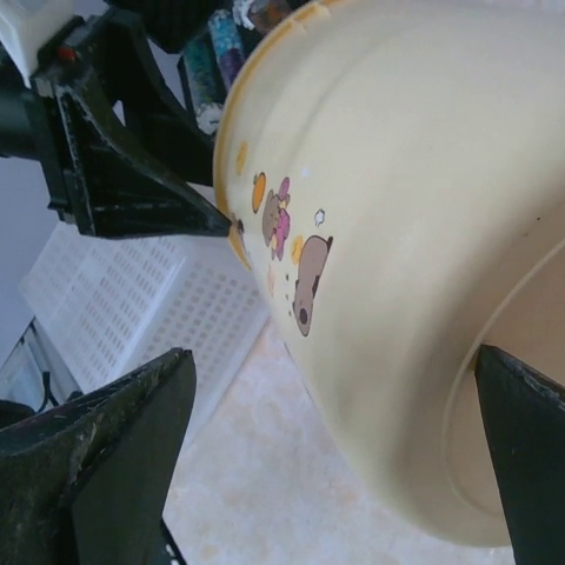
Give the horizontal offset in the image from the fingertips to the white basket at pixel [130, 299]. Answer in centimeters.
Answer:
Close to 21.6 centimeters to the left.
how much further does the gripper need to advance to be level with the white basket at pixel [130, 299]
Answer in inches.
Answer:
I'd say 9.5 inches.
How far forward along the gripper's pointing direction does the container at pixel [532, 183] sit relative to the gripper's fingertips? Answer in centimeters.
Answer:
1.7 centimeters ahead.
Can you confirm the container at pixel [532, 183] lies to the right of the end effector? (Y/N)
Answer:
Y
